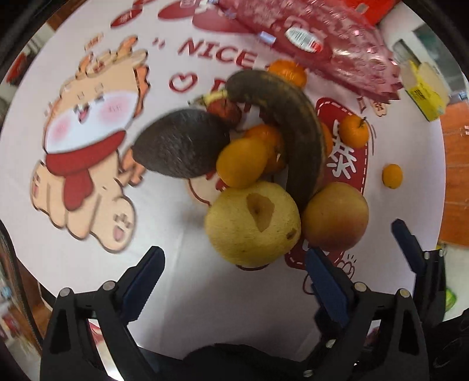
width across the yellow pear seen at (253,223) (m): 0.069
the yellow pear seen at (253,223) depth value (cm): 11.6
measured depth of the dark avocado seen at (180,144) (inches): 4.7
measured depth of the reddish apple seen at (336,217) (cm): 11.9
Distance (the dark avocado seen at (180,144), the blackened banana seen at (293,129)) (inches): 3.2
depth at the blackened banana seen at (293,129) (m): 0.118
